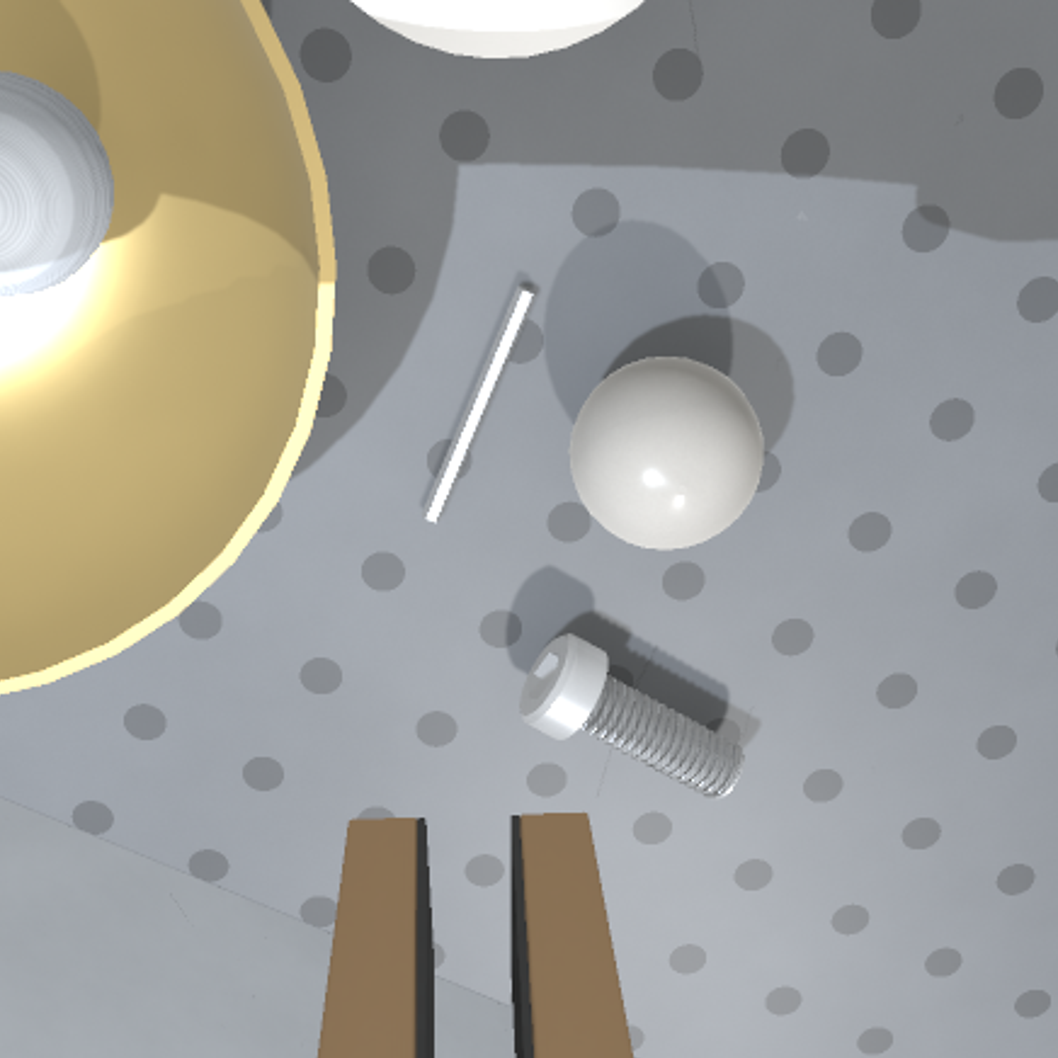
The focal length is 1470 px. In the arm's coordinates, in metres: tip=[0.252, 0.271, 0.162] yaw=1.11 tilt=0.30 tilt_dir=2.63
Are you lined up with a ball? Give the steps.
Ball: at (666, 452)
Going straight down, the gripper lands at: (435, 253)
Offset right in the image ≈ 0.046 m
Offset up in the image ≈ -0.033 m
Image right, in the arm's axes = (cos(yaw), sin(yaw)) = (cos(1.11), sin(1.11)) = (0.445, 0.896)
Image up, in the arm's axes = (-sin(yaw), cos(yaw)) = (-0.896, 0.445)
Move = offset right · image right + offset up · image up = 0.046 · (0.445, 0.896) + (-0.033) · (-0.896, 0.445) = (0.050, 0.027) m
Target = tip + move = (0.252, 0.271) + (0.050, 0.027) = (0.302, 0.298) m
Distance to move = √(0.050² + 0.027²) = 0.057 m
Lined up (within 0.02 m)? 0.057 ≥ 0.02, so no
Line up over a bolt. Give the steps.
Bolt: at (624, 719)
Going straight down, the gripper lands at: (435, 253)
Offset right in the image ≈ 0.043 m
Offset up in the image ≈ -0.111 m
Image right, in the arm's axes = (cos(yaw), sin(yaw)) = (cos(1.11), sin(1.11)) = (0.445, 0.896)
Image up, in the arm's axes = (-sin(yaw), cos(yaw)) = (-0.896, 0.445)
Move = offset right · image right + offset up · image up = 0.043 · (0.445, 0.896) + (-0.111) · (-0.896, 0.445) = (0.119, -0.011) m
Target = tip + move = (0.252, 0.271) + (0.119, -0.011) = (0.371, 0.260) m
Distance to move = √(0.119² + (-0.011)²) = 0.120 m
Lined up to begin with (within 0.02 m)? 0.120 ≥ 0.02, so no
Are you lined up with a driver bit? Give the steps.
Driver bit: at (479, 401)
Going straight down, the gripper lands at: (435, 253)
Offset right in the image ≈ 0.010 m
Offset up in the image ≈ -0.033 m
Image right, in the arm's axes = (cos(yaw), sin(yaw)) = (cos(1.11), sin(1.11)) = (0.445, 0.896)
Image up, in the arm's axes = (-sin(yaw), cos(yaw)) = (-0.896, 0.445)
Move = offset right · image right + offset up · image up = 0.010 · (0.445, 0.896) + (-0.033) · (-0.896, 0.445) = (0.034, -0.006) m
Target = tip + move = (0.252, 0.271) + (0.034, -0.006) = (0.286, 0.265) m
Distance to move = √(0.034² + (-0.006)²) = 0.035 m
Lined up (within 0.02 m)? 0.035 ≥ 0.02, so no
